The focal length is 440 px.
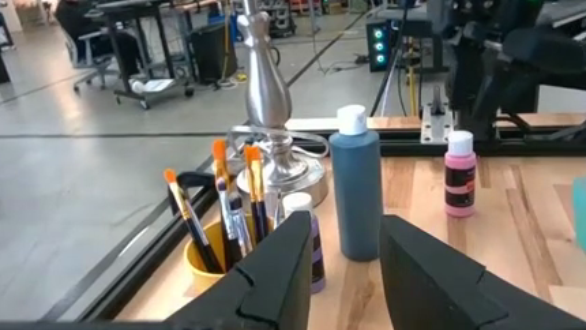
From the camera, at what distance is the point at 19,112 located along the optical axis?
463.6 centimetres

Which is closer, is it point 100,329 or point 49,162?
point 100,329

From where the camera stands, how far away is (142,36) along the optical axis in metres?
4.31

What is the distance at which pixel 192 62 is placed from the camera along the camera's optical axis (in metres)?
4.51

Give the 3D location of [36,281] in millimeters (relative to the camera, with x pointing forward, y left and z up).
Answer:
(1966, 1125, -510)

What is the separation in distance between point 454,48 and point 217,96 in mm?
3936

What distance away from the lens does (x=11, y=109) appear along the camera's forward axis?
4789 millimetres

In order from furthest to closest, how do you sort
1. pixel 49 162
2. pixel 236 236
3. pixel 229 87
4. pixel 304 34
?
1. pixel 304 34
2. pixel 229 87
3. pixel 49 162
4. pixel 236 236

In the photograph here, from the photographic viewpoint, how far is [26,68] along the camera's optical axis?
572.6cm

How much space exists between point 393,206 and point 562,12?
0.64 meters

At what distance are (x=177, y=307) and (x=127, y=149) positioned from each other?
10.094ft

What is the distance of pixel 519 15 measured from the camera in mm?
416

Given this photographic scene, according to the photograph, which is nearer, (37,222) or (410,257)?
(410,257)

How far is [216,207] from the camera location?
0.62 m

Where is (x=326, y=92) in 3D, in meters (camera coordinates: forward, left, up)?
(3.770, -0.289, 0.626)

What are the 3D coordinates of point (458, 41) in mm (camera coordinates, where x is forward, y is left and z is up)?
(476, -182, 136)

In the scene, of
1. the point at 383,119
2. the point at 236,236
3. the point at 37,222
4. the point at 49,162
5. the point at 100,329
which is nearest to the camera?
the point at 100,329

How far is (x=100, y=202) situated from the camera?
257.6cm

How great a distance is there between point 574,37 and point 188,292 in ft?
2.68

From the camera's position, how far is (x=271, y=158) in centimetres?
58.6

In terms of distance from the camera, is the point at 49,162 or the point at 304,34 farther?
the point at 304,34

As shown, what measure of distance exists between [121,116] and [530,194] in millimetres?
3998

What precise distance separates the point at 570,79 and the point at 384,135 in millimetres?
384
